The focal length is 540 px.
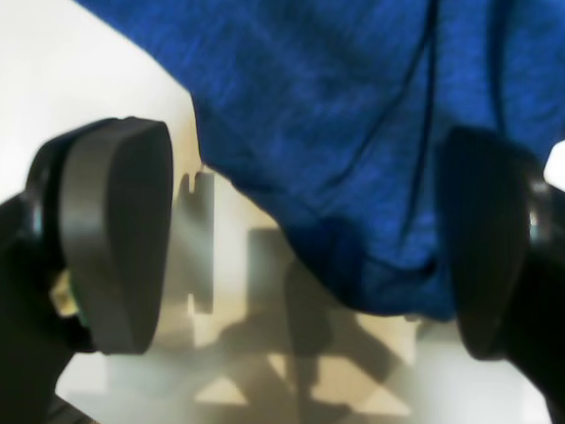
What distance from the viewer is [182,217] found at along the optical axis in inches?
7.02

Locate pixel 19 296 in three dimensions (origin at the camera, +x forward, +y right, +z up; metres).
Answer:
(0.078, -0.037, -0.012)

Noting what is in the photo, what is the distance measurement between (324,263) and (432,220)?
37 millimetres

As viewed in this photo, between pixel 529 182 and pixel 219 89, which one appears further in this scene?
pixel 219 89

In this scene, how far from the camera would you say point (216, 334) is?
7.13 inches

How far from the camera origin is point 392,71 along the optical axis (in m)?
0.146

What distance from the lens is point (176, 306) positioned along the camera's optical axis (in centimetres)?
18.3

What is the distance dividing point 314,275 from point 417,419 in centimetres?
5.7

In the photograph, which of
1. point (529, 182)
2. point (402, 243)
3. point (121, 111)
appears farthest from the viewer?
point (121, 111)

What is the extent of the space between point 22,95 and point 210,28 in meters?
0.075

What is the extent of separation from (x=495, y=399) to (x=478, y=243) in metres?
0.093

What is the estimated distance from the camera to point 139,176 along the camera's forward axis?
0.094m

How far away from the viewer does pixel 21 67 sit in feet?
0.603

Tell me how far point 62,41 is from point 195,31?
0.171 ft

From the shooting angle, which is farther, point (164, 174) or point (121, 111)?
point (121, 111)

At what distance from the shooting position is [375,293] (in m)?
0.146

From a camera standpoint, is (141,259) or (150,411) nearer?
(141,259)

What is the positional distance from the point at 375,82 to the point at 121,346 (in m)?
0.095

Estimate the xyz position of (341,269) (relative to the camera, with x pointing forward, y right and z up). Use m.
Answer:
(0.153, 0.017, -0.016)

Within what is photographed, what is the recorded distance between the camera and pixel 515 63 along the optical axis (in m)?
0.115

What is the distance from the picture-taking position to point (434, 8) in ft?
0.469

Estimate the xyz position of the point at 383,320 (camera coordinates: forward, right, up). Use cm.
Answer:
(16.7, 3.2, -3.4)

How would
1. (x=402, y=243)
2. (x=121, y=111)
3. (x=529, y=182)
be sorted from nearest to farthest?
1. (x=529, y=182)
2. (x=402, y=243)
3. (x=121, y=111)
